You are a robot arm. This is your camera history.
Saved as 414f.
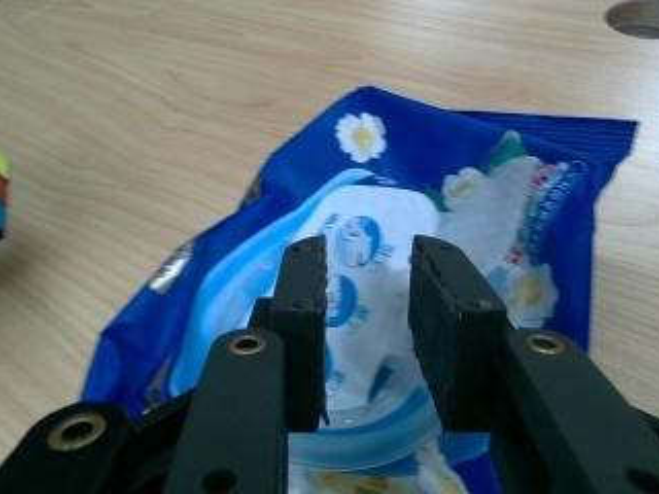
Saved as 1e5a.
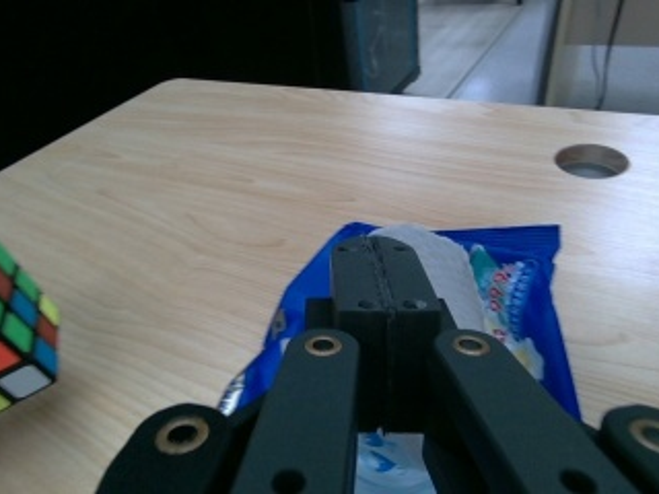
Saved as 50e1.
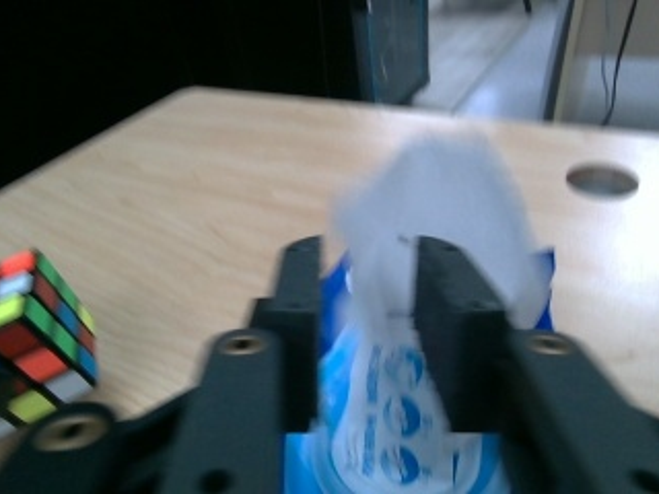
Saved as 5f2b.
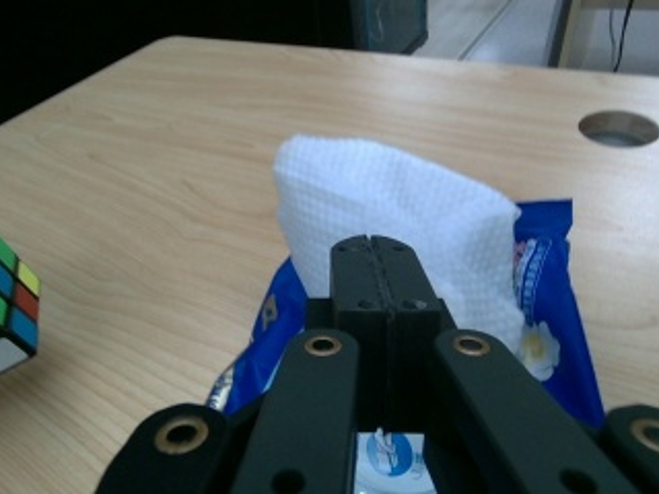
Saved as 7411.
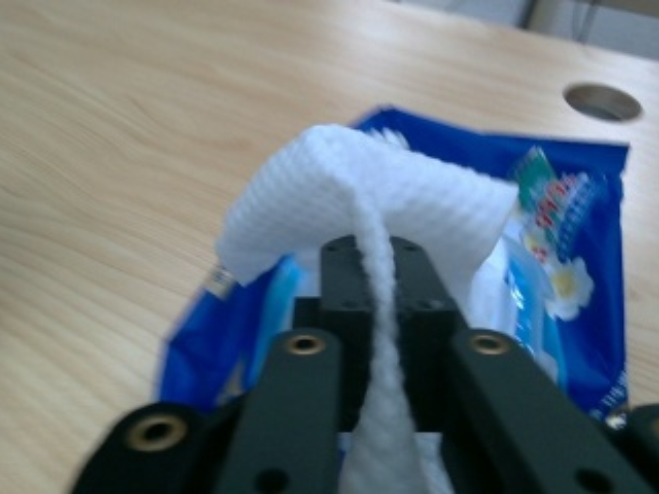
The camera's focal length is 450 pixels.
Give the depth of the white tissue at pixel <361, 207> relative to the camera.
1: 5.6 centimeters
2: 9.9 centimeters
2
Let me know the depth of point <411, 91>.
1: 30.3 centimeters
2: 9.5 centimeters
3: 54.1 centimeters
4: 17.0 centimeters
1
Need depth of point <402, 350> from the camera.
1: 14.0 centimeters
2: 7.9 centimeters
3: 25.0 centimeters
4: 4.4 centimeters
2
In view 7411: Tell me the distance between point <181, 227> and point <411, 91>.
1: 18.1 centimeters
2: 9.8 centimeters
1
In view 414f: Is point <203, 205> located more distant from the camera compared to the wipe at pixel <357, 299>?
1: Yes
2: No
1
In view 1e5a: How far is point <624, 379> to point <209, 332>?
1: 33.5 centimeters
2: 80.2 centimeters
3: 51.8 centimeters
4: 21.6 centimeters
4
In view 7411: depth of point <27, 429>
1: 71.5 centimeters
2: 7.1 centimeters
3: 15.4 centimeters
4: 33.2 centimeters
3
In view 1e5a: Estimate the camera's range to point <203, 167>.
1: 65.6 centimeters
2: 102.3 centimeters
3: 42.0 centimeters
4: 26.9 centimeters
3
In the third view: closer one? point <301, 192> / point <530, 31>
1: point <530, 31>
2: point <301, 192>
2
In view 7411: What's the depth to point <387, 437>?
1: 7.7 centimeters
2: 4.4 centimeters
1
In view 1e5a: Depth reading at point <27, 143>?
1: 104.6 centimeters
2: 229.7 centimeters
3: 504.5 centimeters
1
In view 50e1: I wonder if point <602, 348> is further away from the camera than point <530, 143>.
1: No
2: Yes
1
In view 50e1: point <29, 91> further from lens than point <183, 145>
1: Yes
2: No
1
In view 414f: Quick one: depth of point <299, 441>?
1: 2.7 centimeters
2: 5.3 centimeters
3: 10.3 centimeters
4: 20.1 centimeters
3
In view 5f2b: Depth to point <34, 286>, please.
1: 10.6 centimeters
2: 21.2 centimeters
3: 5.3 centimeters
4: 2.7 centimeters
2
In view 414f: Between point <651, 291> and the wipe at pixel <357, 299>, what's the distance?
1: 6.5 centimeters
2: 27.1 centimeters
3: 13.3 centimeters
3
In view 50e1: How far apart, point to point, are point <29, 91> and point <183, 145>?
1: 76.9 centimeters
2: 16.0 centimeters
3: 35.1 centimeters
1
